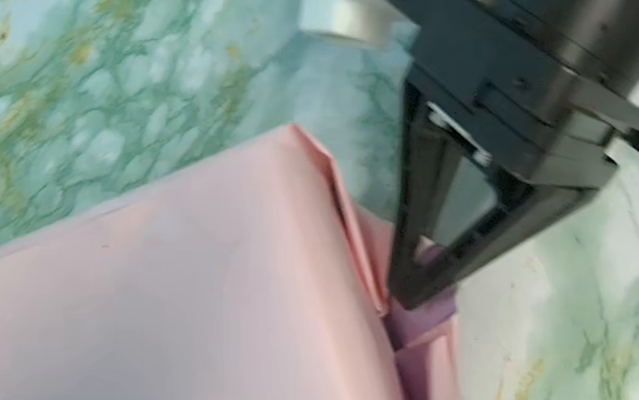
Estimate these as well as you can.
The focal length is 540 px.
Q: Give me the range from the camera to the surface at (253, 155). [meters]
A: roughly 0.190 m
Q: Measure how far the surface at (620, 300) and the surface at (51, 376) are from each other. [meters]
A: roughly 0.206 m
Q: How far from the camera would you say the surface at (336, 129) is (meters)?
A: roughly 0.278 m
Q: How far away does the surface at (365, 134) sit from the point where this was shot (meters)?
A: roughly 0.272 m
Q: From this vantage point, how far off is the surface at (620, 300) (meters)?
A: roughly 0.207 m
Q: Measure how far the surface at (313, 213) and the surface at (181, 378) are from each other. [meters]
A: roughly 0.059 m
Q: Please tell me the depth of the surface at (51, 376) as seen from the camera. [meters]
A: roughly 0.192 m
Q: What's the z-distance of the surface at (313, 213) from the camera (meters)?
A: roughly 0.180 m
